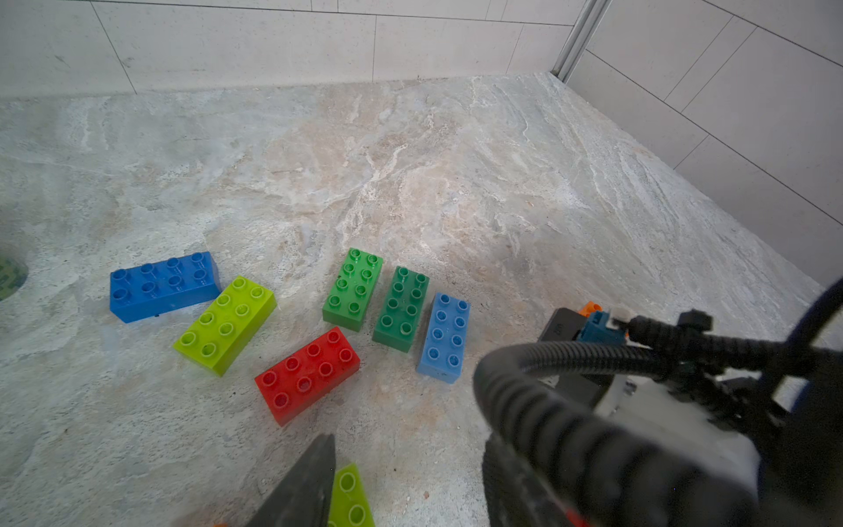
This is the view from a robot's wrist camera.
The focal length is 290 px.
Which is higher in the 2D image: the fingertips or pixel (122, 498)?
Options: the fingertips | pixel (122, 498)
the fingertips
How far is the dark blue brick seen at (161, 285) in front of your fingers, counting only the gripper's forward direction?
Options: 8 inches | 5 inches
5 inches
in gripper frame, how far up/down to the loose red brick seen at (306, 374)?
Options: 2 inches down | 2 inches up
2 inches down
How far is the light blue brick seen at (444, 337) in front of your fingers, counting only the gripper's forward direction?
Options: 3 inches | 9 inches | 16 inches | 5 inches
5 inches
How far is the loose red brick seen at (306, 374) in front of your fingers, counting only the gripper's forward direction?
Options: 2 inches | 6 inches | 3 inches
3 inches
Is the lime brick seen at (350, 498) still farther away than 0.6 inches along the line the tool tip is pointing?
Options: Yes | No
Yes
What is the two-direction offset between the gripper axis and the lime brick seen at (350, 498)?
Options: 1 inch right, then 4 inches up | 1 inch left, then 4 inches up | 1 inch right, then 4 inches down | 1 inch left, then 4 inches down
1 inch left, then 4 inches down
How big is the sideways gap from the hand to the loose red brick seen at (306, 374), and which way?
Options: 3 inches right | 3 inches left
3 inches left
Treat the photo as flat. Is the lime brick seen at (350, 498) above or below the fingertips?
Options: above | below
below
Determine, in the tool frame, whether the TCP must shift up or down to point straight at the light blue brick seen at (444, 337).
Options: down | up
down
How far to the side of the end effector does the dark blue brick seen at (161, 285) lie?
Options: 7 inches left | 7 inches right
7 inches left
